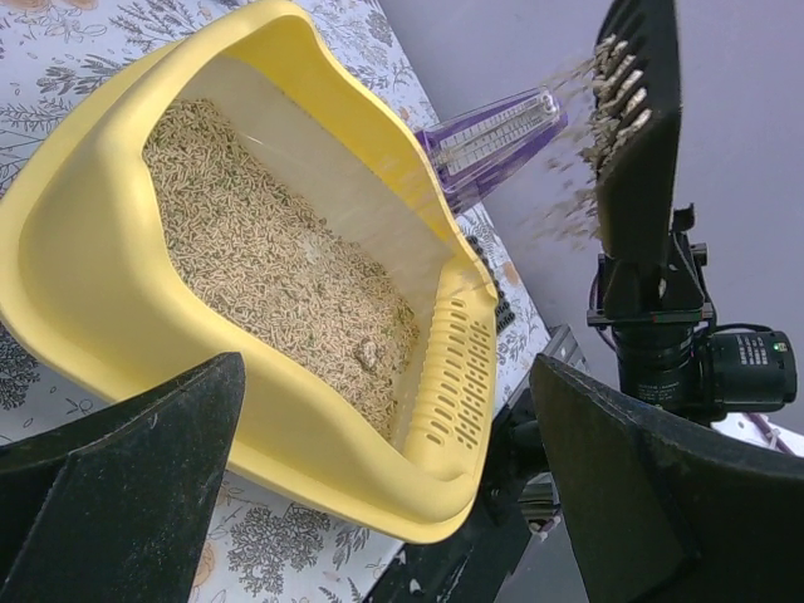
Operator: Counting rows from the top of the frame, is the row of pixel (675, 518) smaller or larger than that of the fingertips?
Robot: larger
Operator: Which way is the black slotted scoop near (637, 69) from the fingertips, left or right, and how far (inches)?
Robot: right 3.5 in
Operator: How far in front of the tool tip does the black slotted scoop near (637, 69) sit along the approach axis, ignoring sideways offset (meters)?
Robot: 0.096 m
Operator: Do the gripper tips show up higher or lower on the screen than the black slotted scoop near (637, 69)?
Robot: lower
